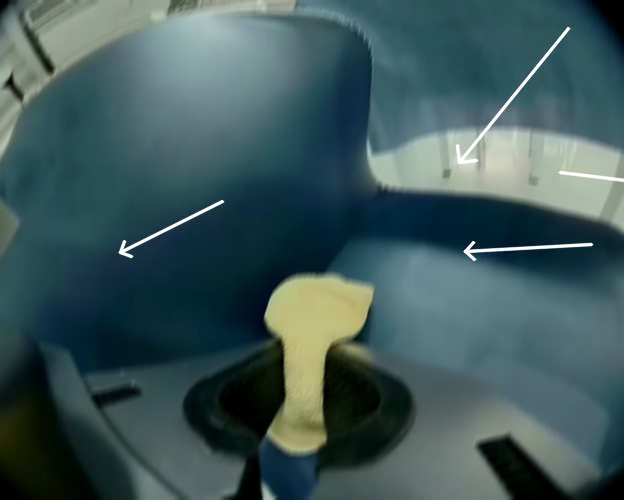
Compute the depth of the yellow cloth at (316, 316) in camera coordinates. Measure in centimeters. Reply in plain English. 8.6 cm, roughly.
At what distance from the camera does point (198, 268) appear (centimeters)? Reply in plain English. Somewhere near 12.2 cm.
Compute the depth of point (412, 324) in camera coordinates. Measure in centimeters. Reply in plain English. Close to 12.0 cm.
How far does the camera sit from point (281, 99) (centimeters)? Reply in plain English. About 13.9 cm from the camera.
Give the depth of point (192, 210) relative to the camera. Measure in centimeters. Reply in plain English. I'd estimate 11.5 cm.
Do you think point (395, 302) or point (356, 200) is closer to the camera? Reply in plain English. Going with point (395, 302).
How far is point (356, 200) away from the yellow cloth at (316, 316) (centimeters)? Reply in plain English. About 17.9 cm apart.
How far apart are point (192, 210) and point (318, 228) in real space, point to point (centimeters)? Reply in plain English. It comes to 12.5 cm.
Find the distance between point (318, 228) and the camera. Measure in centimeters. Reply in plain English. It's 19.1 cm away.
